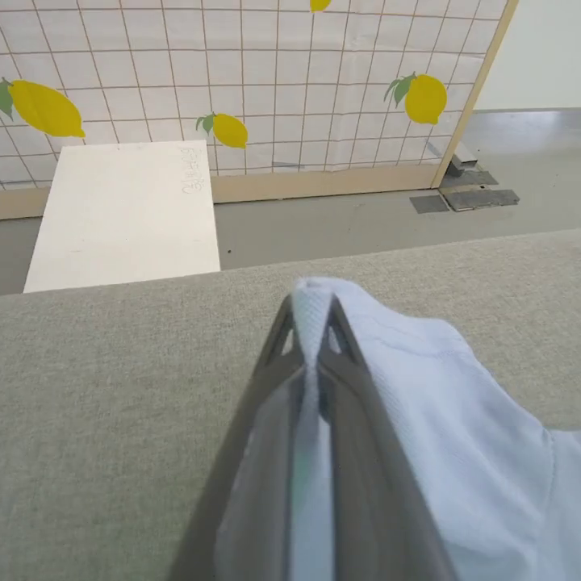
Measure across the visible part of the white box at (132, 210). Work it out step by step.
Actual span ≈ 22.6 cm
Edge pixels: (42, 219), (213, 203)
Span in pixels = √((213 − 42)² + (219 − 203)²) = 172 px
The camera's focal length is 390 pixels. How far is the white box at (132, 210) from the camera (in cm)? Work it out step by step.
Distance = focal length × actual span ÷ span in pixels = 390 × 22.6 ÷ 172 = 51.2 cm
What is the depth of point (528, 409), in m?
0.17
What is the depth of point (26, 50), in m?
0.49
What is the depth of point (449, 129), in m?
0.73
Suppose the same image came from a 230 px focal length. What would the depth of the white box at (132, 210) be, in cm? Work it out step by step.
Distance = focal length × actual span ÷ span in pixels = 230 × 22.6 ÷ 172 = 30.2 cm
